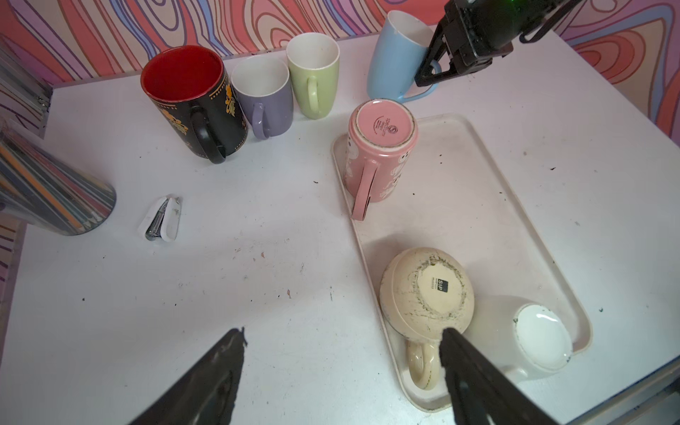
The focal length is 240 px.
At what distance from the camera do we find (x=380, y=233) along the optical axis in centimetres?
35.5

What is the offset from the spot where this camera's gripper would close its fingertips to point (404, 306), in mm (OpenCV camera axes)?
(64, 42, 147)

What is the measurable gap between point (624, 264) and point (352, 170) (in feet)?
1.418

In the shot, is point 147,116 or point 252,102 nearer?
point 252,102

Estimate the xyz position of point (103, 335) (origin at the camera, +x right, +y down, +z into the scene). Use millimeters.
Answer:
(-287, 143, 286)

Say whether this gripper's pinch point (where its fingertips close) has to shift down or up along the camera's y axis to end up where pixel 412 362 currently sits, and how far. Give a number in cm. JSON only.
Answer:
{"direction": "down", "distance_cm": 10.8}

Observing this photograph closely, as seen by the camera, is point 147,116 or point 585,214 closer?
point 585,214

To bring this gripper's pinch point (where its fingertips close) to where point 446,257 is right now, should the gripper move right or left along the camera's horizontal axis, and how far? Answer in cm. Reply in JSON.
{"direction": "right", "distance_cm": 11.4}

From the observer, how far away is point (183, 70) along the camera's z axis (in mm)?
350

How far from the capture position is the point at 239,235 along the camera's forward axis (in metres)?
0.345

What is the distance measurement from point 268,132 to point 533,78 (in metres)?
0.579

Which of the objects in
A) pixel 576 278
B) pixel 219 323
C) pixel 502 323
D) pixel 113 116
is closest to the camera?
pixel 502 323

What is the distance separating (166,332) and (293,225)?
0.197m

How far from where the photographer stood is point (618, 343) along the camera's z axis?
1.028ft

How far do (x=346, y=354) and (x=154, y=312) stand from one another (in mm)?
246

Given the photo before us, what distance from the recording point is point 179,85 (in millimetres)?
358

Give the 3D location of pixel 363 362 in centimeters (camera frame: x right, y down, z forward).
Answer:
(2.6, 17.5, 29.0)

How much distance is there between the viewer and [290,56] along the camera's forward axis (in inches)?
14.48

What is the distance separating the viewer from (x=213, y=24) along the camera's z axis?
1.555ft

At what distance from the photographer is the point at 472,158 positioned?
421 mm

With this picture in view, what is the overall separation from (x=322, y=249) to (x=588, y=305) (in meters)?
0.379

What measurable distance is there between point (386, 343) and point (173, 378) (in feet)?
0.830

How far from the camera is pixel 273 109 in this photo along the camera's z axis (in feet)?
1.202

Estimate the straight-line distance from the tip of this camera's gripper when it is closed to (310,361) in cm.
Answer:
23.1

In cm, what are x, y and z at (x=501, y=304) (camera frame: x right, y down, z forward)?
(16.3, 9.2, 24.3)

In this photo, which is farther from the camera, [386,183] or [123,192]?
[123,192]

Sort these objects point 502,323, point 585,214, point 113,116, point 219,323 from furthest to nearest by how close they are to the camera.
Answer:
1. point 113,116
2. point 585,214
3. point 219,323
4. point 502,323
